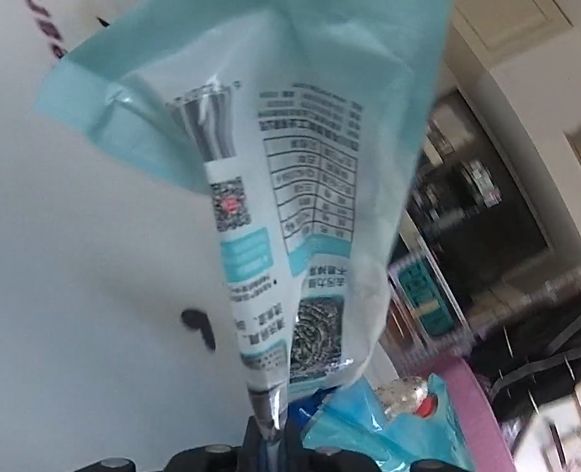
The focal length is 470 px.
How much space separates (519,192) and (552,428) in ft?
3.889

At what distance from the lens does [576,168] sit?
1.740 metres

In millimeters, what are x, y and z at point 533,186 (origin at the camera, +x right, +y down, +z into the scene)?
(1173, -281, 2066)

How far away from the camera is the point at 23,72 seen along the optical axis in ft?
0.685

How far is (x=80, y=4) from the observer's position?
0.336 m

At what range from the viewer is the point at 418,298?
1963 mm

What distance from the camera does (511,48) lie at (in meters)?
1.776

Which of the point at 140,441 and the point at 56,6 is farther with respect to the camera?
the point at 56,6

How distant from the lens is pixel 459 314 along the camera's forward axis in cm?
193.5

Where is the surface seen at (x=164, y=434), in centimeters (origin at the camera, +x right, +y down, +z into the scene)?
(-4.8, 7.4, 16.2)

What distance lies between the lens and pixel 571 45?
1699mm

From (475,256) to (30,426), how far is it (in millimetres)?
2431

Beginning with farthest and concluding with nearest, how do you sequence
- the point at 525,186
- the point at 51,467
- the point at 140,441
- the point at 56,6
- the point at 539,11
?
1. the point at 525,186
2. the point at 539,11
3. the point at 56,6
4. the point at 140,441
5. the point at 51,467

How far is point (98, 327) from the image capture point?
165 millimetres

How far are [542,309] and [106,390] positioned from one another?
6.570 feet

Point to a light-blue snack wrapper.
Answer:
(277,136)

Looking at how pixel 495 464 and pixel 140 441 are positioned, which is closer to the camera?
pixel 140 441

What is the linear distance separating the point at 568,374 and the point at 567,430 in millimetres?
311
